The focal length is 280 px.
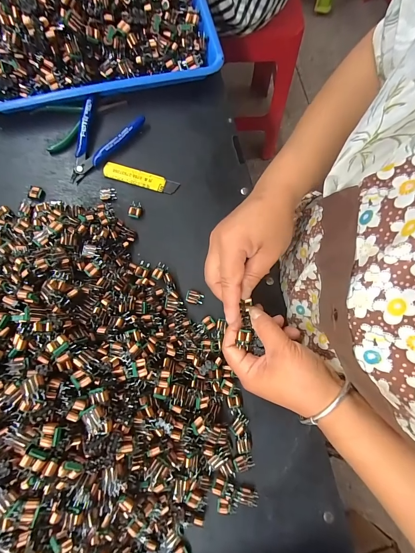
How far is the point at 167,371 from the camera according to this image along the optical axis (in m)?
0.268

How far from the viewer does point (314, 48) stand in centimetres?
124.1

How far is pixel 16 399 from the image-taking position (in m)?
0.216

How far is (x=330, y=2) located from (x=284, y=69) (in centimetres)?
87.8

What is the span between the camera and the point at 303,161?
0.267 m

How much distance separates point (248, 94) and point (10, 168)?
1.138 metres

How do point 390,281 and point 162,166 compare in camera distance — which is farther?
point 162,166

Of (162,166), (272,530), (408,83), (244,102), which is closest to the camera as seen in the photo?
(408,83)

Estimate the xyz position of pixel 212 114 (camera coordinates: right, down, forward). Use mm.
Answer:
(6, -226, 394)

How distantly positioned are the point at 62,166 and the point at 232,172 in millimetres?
221

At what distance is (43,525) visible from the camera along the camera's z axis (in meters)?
0.231

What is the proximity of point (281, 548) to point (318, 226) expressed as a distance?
12.56 inches

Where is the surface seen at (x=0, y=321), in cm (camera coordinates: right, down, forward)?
(-16.9, 3.7, 23.0)

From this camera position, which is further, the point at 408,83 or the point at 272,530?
the point at 272,530

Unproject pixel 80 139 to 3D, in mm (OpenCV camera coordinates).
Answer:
(-164, -177, 367)

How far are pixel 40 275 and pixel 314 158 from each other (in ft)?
0.915

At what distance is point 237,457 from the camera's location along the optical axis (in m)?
0.298

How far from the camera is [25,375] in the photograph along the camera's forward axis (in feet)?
0.731

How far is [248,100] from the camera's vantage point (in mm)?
1210

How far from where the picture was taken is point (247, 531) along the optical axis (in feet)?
0.944

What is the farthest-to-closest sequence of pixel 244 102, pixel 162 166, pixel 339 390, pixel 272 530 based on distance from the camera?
pixel 244 102 > pixel 162 166 > pixel 272 530 > pixel 339 390

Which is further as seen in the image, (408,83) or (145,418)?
(145,418)

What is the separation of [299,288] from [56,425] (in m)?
0.235
